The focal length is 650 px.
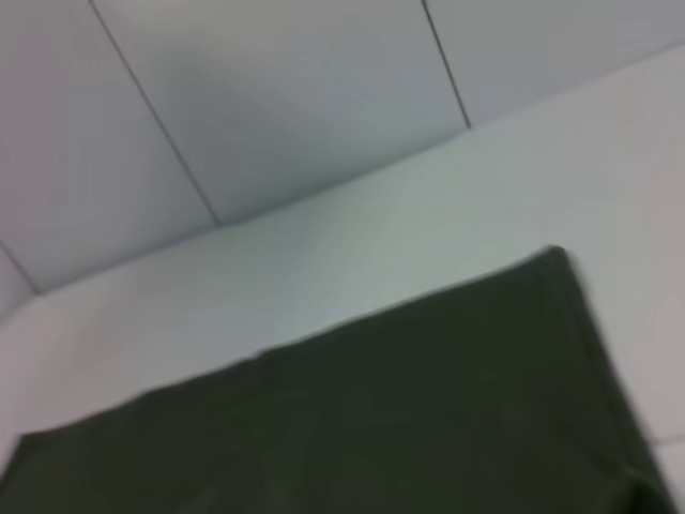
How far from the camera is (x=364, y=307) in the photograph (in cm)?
55.4

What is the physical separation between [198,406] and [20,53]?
624 mm

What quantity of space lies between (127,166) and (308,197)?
10.64 inches

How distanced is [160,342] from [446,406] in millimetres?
392

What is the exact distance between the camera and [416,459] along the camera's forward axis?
14.42 inches

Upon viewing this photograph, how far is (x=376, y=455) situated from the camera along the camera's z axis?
0.39m

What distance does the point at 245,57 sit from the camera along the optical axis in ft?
2.73

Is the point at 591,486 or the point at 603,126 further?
the point at 603,126

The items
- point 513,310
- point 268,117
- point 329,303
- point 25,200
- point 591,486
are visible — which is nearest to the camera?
point 591,486

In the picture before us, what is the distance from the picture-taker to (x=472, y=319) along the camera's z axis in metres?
0.46

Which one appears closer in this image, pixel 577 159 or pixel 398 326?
pixel 398 326

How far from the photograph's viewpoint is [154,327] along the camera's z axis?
735mm

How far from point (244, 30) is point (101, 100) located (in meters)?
0.24

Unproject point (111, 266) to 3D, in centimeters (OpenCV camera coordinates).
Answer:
(-37.9, 1.0, 104.6)

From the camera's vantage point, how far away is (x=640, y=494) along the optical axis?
0.29 m

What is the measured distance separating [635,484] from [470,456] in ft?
0.28

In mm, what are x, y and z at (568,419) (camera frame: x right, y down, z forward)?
(116, 84, 345)

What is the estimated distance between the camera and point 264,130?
87.6 centimetres

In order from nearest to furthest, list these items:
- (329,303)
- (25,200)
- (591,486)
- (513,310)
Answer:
(591,486), (513,310), (329,303), (25,200)

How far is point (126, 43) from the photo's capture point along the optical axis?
0.85m

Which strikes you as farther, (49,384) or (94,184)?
(94,184)

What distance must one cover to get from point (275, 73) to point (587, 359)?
0.59 m

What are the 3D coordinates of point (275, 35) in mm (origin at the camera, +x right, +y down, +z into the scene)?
(-91, -279, 811)
